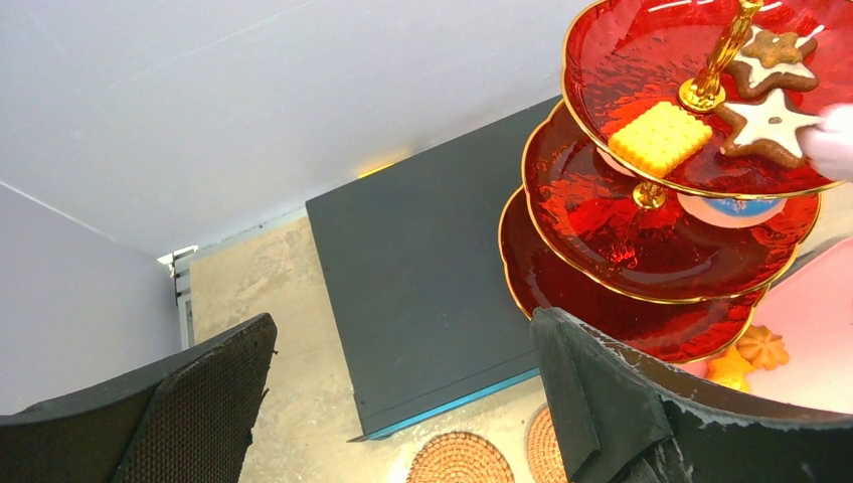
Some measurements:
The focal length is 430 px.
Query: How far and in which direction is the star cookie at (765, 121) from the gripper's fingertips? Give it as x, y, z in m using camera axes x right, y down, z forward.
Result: (0.175, -0.087, 0.066)
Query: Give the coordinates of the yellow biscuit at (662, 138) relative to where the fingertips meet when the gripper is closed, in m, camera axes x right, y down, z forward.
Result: (0.124, -0.079, 0.069)
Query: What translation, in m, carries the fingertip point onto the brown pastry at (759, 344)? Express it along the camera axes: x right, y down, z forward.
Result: (0.317, 0.069, 0.256)
